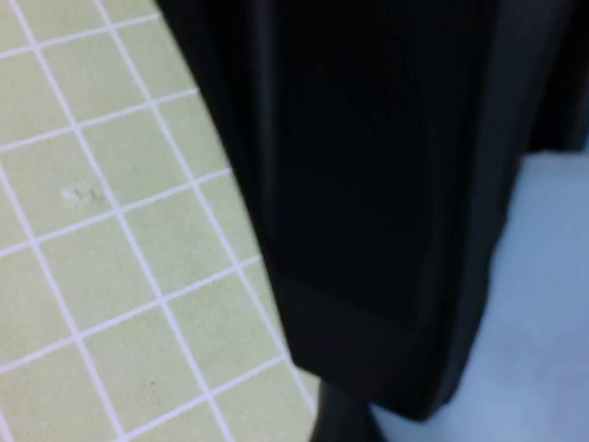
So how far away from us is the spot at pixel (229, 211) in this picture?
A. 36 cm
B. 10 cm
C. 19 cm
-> A. 36 cm
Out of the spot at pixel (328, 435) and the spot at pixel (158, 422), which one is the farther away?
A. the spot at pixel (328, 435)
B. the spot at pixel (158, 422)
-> B. the spot at pixel (158, 422)
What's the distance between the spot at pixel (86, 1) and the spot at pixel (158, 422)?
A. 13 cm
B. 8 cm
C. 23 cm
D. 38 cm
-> C. 23 cm
